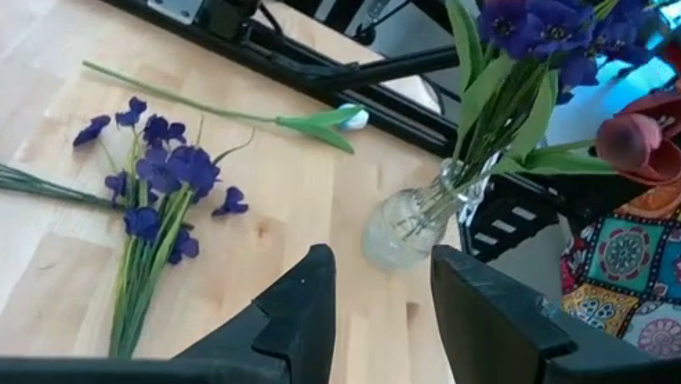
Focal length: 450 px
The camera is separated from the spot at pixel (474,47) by 29 cm.
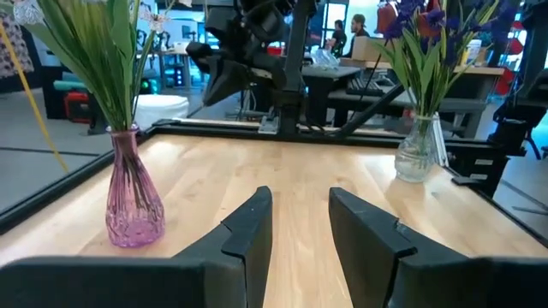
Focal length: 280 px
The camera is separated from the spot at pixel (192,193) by 47 cm.
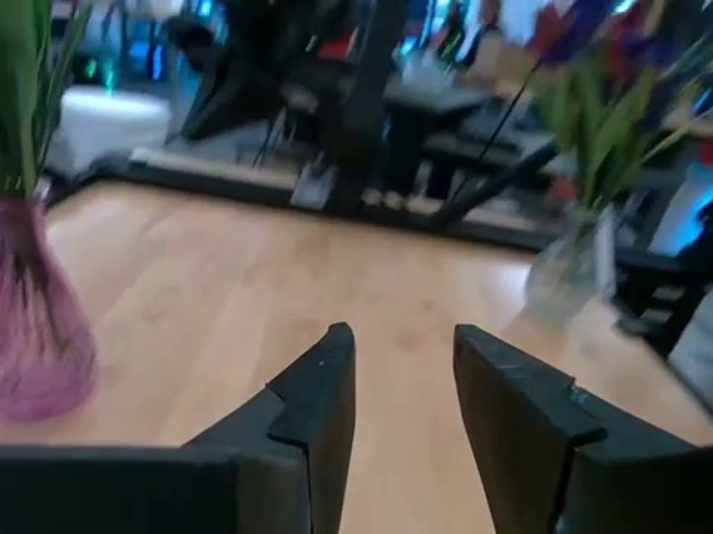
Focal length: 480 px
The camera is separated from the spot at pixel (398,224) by 73 cm.
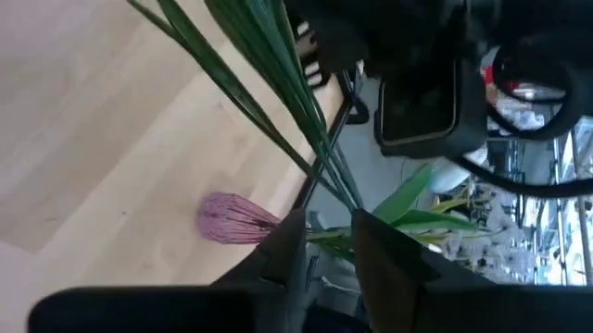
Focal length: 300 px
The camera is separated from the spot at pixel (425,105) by 16 cm.
